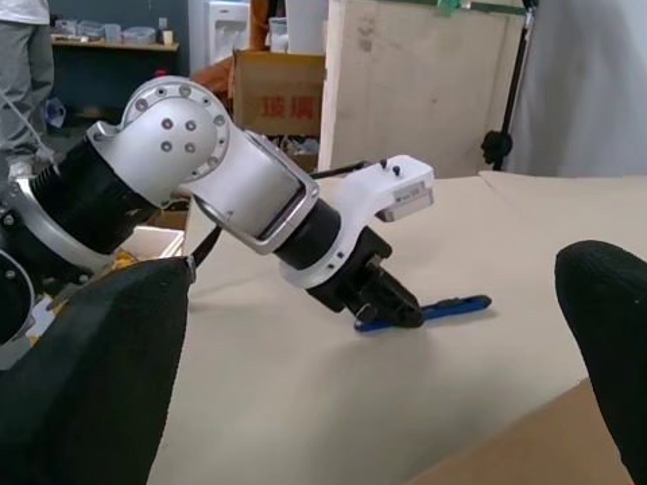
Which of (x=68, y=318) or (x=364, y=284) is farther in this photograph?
(x=364, y=284)

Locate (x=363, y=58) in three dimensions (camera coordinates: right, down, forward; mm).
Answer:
(76, -359, 1014)

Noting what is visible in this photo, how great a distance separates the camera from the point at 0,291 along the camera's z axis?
0.266 meters

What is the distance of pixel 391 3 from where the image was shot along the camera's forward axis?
98.2 cm

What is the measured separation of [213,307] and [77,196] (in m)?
0.178

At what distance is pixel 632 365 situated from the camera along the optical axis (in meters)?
0.073

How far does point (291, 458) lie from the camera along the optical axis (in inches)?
11.88

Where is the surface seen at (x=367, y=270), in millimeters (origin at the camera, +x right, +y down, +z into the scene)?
(29, 18, 361)

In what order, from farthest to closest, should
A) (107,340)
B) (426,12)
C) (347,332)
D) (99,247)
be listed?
1. (426,12)
2. (347,332)
3. (99,247)
4. (107,340)

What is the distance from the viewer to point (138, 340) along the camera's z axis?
0.077 m

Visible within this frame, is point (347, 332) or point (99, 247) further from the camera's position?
point (347, 332)

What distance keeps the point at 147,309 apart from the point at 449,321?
1.214ft

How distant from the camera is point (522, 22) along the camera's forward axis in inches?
41.01

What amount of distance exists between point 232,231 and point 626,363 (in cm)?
26.2

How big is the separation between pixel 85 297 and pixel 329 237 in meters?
0.265

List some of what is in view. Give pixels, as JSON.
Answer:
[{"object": "person", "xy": [2, 16]}]

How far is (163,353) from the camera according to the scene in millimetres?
86

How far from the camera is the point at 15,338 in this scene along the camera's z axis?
0.947 feet
